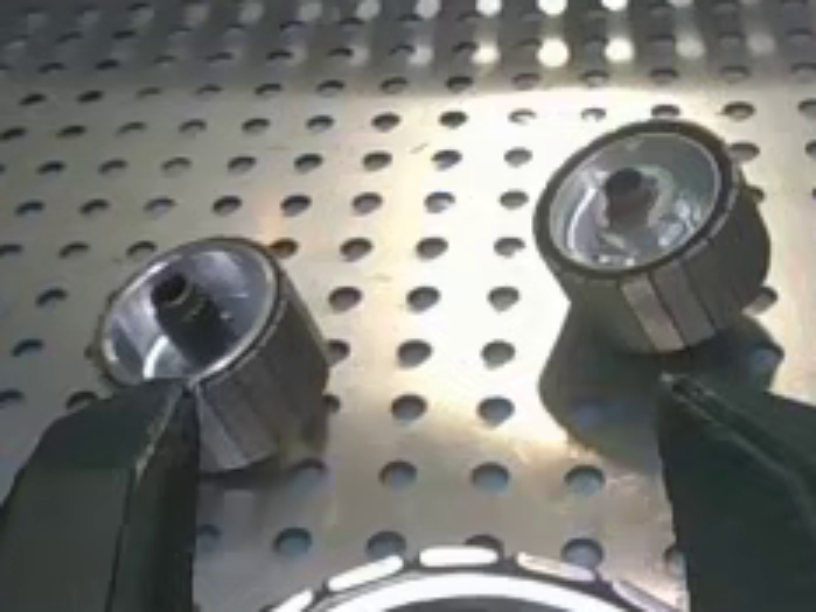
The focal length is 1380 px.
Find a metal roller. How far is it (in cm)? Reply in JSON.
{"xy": [649, 222], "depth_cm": 22.5}
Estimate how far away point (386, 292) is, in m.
0.260
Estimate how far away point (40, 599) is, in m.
0.076
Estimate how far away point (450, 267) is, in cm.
26.2
